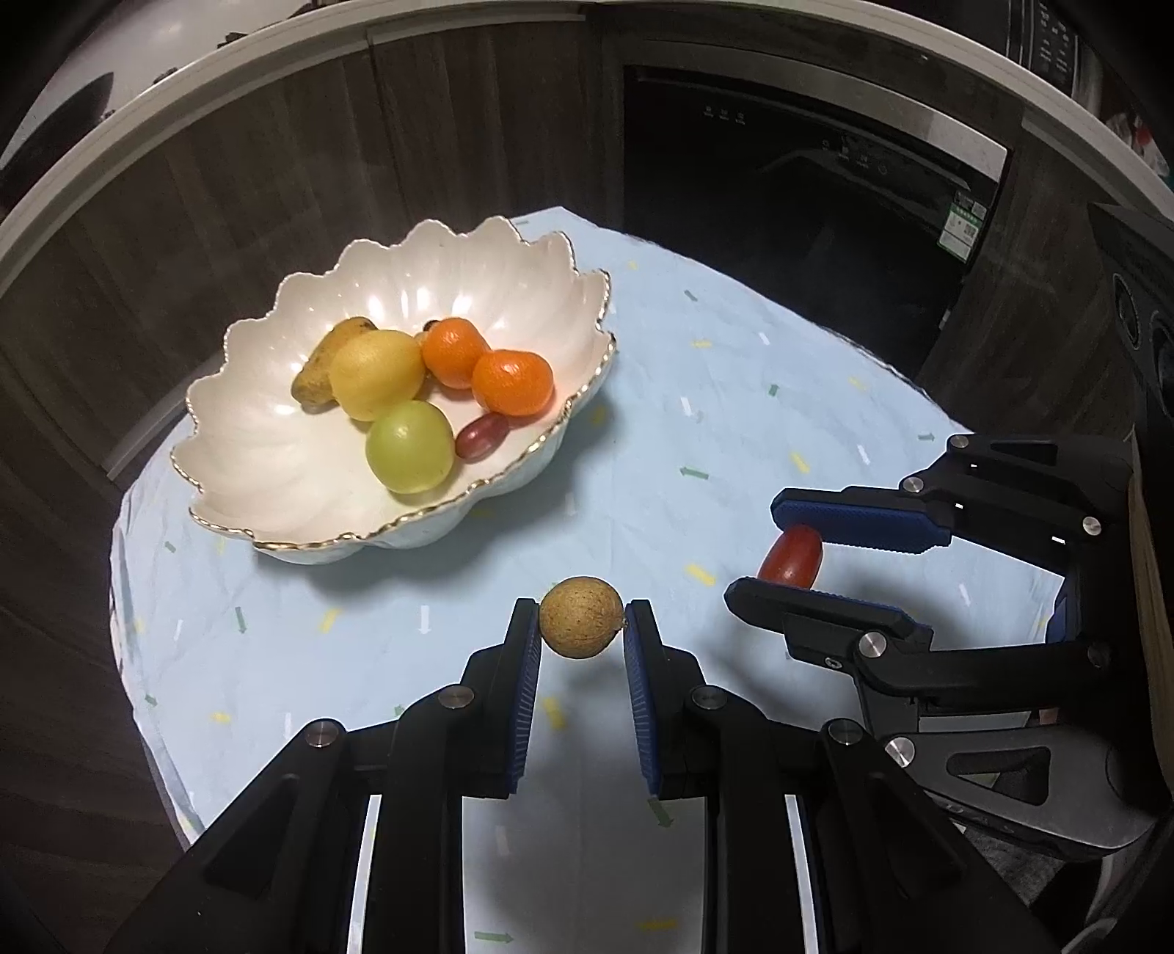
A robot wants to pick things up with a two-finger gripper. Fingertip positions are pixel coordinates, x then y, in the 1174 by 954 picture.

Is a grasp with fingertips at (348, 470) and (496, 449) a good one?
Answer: Yes

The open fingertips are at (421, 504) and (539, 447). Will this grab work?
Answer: No

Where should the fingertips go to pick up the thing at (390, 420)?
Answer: [[350, 486], [489, 436]]

